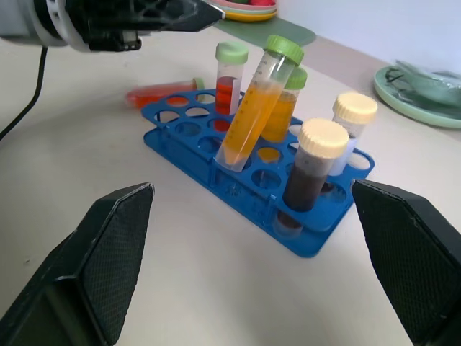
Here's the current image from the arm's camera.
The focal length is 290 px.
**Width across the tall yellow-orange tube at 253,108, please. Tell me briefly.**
27 mm

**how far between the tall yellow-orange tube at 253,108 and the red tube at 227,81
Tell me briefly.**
Close to 82 mm.

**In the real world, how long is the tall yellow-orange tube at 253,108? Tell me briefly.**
I'd guess 120 mm.

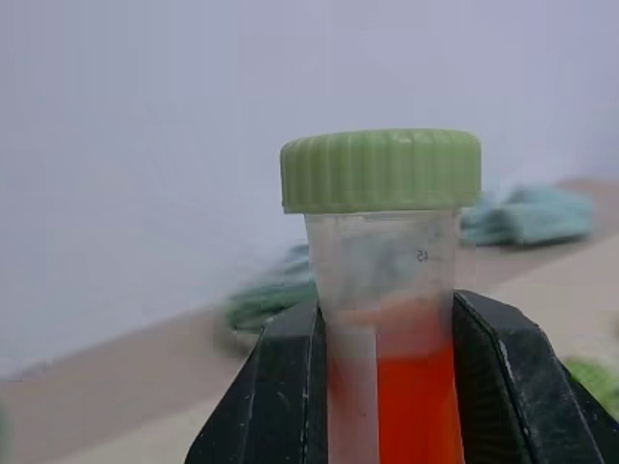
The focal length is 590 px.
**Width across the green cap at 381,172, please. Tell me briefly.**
11 mm

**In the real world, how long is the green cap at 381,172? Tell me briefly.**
I'd guess 32 mm.

